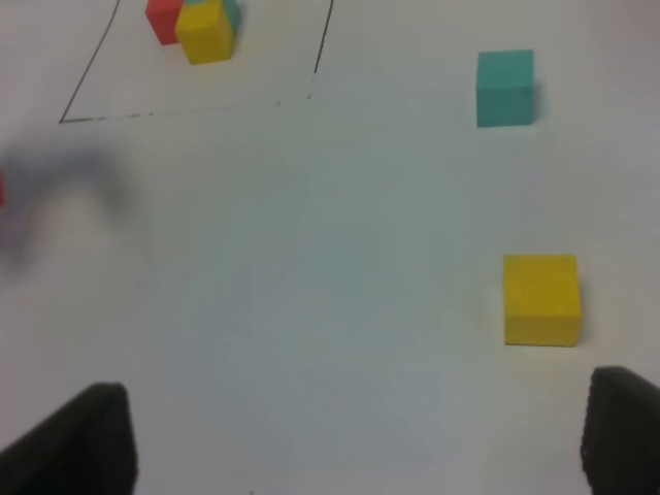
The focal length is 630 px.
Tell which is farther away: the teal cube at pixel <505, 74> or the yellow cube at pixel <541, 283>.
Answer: the teal cube
